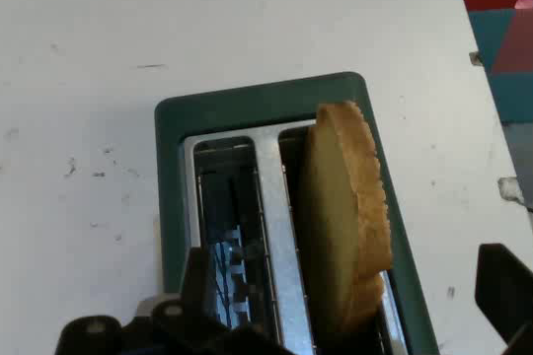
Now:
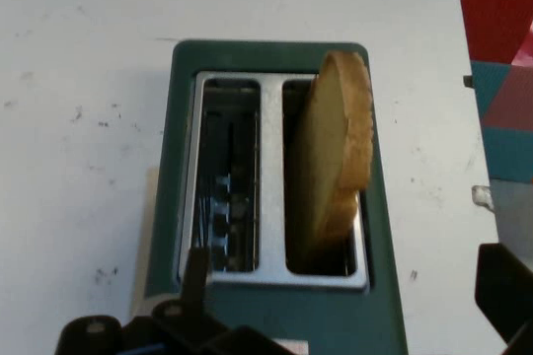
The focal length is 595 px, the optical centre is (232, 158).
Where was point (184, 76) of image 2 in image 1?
[170, 144]
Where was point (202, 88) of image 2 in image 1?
[192, 155]
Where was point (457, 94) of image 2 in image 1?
[466, 76]
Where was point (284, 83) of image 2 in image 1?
[279, 135]
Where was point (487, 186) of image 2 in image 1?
[513, 177]
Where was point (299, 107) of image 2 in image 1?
[300, 153]
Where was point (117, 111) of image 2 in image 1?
[111, 157]
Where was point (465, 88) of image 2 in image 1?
[473, 67]
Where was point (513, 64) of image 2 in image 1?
[517, 7]
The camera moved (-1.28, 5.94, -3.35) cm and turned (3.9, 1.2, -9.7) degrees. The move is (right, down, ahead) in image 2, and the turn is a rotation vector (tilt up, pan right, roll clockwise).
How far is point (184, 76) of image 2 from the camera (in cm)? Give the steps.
In image 1: (170, 144)
Lens distortion: small
Corrected for the turn = (170, 144) rotated by (-3.9, -1.2, 9.7) degrees = (157, 173)
Shift in y = 173 - 76 = 97 px
Pixels from centre = 173 - 158 = 15 px
Depth = (focal length * move down - pixels from centre * move ahead) / shift = (595 * 5.94 - 15 * (-3.35)) / 97 = (3534.3 - (-50.25)) / 97 = 3584.55 / 97 = 37.0 cm
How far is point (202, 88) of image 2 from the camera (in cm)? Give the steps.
In image 1: (192, 155)
Lens distortion: small
Corrected for the turn = (192, 155) rotated by (-3.9, -1.2, 9.7) degrees = (177, 188)
Shift in y = 188 - 88 = 100 px
Pixels from centre = 188 - 158 = 30 px
Depth = (focal length * move down - pixels from centre * move ahead) / shift = (595 * 5.94 - 30 * (-3.35)) / 100 = (3534.3 - (-100.5)) / 100 = 3634.8 / 100 = 36.3 cm
